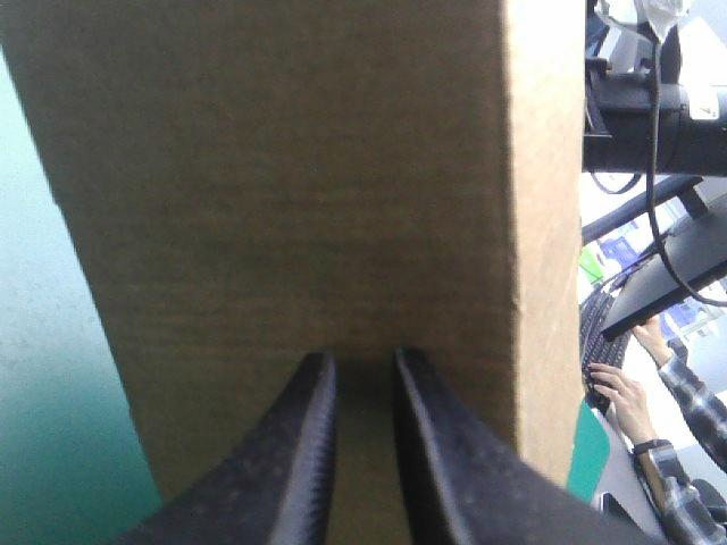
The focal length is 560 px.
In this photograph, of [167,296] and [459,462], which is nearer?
[459,462]

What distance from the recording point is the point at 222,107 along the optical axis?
0.110m

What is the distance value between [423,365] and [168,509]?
54 millimetres

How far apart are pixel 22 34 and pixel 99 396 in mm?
329

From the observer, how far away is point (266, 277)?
4.80 inches

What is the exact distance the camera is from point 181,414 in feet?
0.482

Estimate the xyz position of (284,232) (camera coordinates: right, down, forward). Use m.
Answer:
(-0.015, -0.003, 0.116)

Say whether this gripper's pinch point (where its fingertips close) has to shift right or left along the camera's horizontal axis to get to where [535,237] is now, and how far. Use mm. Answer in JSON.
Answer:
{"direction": "right", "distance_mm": 36}

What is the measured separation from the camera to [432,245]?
0.108 meters

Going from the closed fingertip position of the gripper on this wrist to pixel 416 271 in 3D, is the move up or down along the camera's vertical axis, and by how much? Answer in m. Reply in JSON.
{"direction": "up", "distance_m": 0.026}

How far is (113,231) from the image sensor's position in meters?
0.130

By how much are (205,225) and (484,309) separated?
61 mm

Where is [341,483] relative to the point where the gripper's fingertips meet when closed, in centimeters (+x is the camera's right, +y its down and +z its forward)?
(-0.6, 2.6, 1.6)

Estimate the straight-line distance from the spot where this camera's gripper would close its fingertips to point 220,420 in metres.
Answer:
0.045

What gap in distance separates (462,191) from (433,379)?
0.035 m

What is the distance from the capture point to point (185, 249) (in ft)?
0.413

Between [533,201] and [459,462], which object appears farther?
[533,201]

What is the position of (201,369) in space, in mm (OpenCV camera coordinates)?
(-39, 31, 138)

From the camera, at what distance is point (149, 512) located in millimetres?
374

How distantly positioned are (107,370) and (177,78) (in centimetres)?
35.0

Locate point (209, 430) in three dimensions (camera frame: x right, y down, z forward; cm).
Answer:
(-3.8, 4.8, 14.5)

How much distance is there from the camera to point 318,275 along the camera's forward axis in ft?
0.387

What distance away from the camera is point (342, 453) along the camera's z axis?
0.133 m

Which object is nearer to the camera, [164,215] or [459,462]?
[459,462]

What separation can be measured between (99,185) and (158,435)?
0.070 metres
